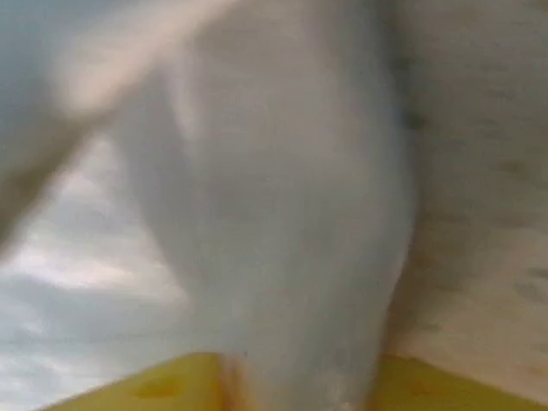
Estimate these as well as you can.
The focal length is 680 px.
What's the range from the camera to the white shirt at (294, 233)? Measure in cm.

8.3 centimeters

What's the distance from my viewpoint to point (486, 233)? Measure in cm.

8.0 centimeters

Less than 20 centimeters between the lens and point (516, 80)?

yes

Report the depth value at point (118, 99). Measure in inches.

3.3 inches

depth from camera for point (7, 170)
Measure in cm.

9.1 centimeters

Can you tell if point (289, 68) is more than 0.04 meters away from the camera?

yes

